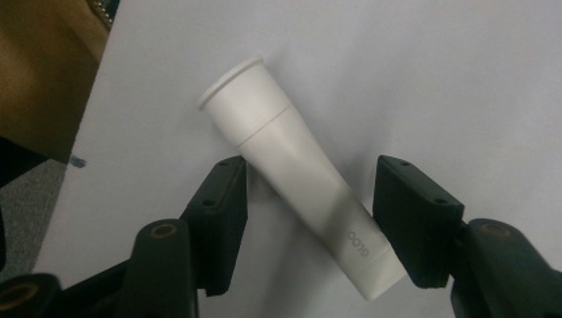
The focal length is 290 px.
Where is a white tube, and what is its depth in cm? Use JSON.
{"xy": [248, 106], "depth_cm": 8.9}
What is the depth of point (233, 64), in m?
0.106
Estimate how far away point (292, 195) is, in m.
0.086
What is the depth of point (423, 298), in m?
0.124
